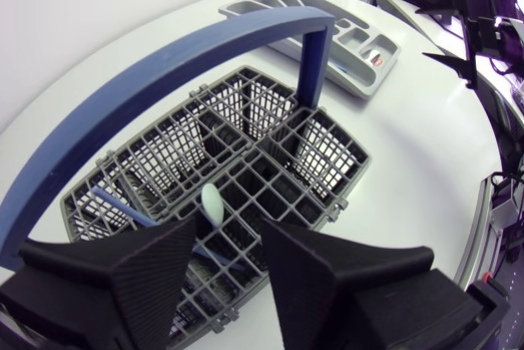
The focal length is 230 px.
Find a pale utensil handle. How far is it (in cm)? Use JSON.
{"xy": [210, 206], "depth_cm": 13.1}
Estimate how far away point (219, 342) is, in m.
0.191
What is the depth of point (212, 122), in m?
0.185
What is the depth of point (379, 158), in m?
0.285
